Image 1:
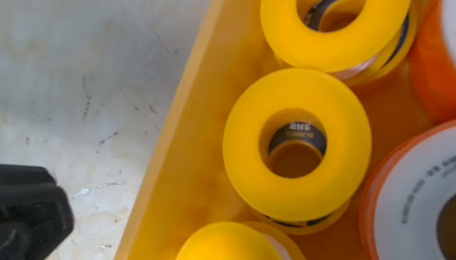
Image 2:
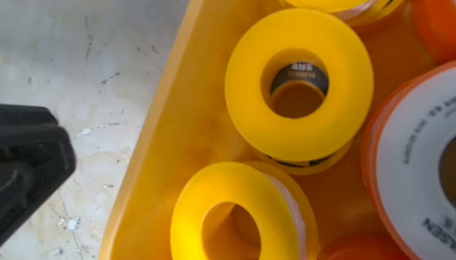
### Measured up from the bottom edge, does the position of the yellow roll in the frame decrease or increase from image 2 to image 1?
decrease

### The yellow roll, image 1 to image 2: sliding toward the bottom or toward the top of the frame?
toward the top

